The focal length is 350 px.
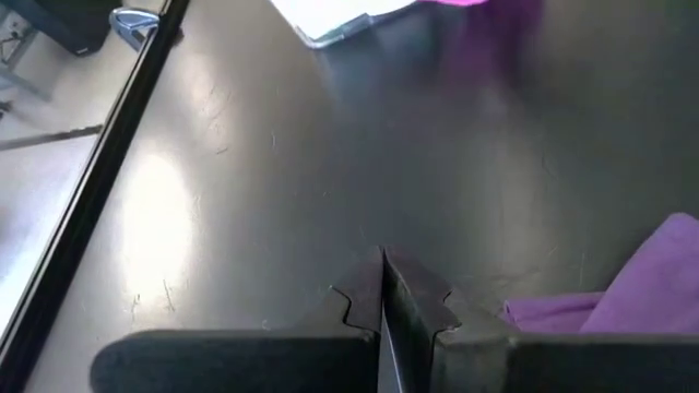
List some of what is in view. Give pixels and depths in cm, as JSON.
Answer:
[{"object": "purple towel", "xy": [644, 286], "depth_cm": 15.9}]

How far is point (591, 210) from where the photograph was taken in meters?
0.206

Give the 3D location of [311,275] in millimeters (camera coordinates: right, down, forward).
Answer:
(-29, 55, 257)

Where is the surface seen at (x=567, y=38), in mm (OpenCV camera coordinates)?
(161, -121, 262)

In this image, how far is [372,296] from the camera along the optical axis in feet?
0.229

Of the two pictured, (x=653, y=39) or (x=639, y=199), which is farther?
(x=653, y=39)

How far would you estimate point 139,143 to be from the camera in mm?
420

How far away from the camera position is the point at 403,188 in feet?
0.851

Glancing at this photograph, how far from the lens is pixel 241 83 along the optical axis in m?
0.392

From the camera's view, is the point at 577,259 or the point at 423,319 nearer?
the point at 423,319

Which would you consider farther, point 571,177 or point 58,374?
point 58,374

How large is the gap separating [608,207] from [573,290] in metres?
0.054

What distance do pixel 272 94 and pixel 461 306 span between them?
33.9 centimetres

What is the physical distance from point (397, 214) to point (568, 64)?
0.164m

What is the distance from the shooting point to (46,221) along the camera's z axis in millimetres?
1984

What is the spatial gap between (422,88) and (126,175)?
0.341 metres

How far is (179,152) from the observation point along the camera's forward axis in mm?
381

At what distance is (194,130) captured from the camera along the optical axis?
15.25 inches
